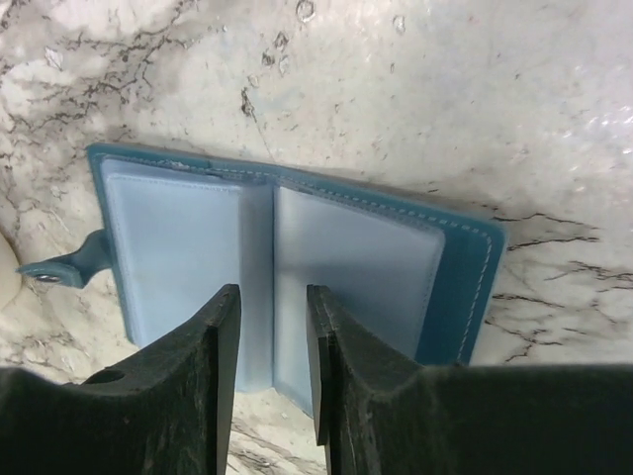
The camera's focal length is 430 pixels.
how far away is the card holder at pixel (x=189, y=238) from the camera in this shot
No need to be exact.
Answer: Approximately 158 millimetres.
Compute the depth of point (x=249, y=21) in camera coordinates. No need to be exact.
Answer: Its depth is about 133 millimetres.
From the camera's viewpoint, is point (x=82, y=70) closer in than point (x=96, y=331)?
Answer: Yes
